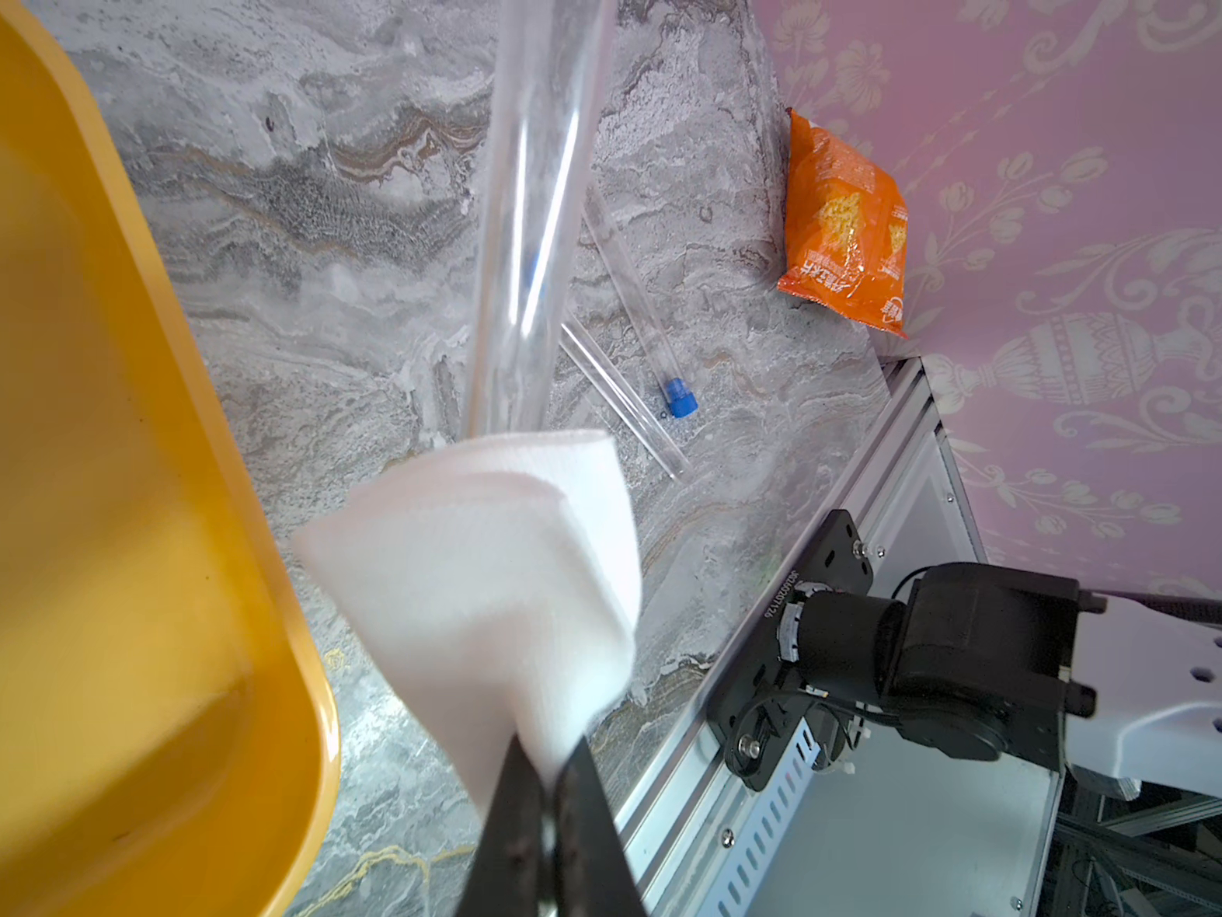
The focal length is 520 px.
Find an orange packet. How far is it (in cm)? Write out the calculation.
Pixel: (844, 234)
Opposite edges: (785, 218), (908, 226)
Apparent span = sqrt((908 - 785)^2 + (226 - 218)^2) = 123 px
True span ≈ 9.3 cm
Distance from the camera = focal length * true span / apparent span = 520 * 9.3 / 123 = 39.3 cm
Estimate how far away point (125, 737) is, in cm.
16.9
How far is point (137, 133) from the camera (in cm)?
18.3
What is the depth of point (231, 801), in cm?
17.1
